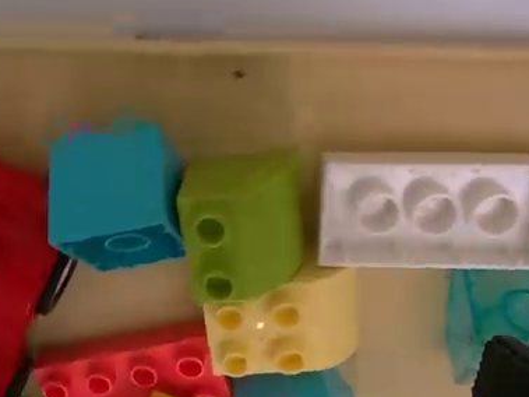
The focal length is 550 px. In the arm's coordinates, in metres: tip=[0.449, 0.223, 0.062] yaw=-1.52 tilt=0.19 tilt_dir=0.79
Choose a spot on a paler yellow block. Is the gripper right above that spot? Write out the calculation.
Paler yellow block: at (300, 327)
Where the gripper would land: (240, 251)
Offset right in the image ~ 0.017 m
Offset up in the image ~ -0.029 m
Image right, in the arm's axes = (cos(yaw), sin(yaw)) = (cos(-1.52), sin(-1.52)) = (0.051, -0.999)
Image up, in the arm's axes = (-sin(yaw), cos(yaw)) = (0.999, 0.051)
Move = offset right * image right + offset up * image up = 0.017 * (0.051, -0.999) + (-0.029) * (0.999, 0.051) = (-0.028, -0.018) m
New position = tip + move = (0.449, 0.223) + (-0.028, -0.018) = (0.421, 0.205) m
Distance to move = sqrt((-0.028)**2 + (-0.018)**2) = 0.033 m
Lined up (within 0.02 m)? 0.033 >= 0.02, so no
